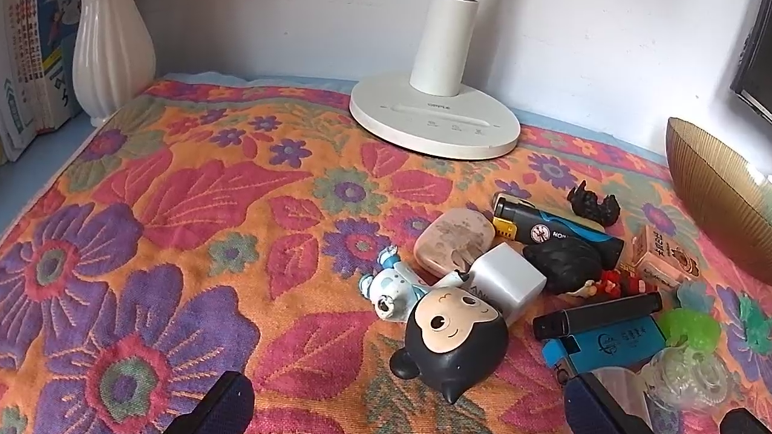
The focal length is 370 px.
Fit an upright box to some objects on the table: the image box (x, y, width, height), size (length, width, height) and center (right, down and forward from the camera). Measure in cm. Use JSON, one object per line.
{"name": "black cartoon head toy", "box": [390, 288, 118, 116], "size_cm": [3.6, 3.2, 3.4], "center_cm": [2.2, 5.1, 13.1]}

